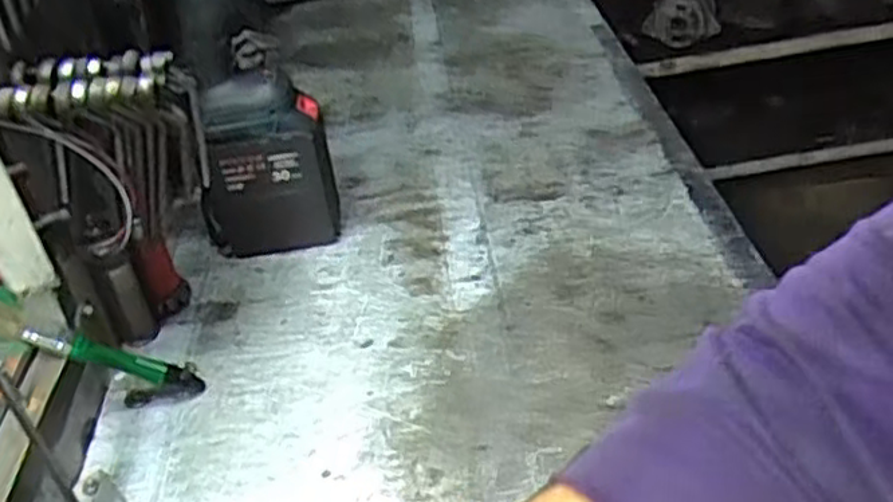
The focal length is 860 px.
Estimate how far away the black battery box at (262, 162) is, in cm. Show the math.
Edge pixels: (270, 69), (270, 253)
Actual span ≈ 17.6 cm
Apparent span = 253 - 69 = 184 px
Depth = focal length × actual span / apparent span = 860 × 17.6 / 184 = 82.3 cm
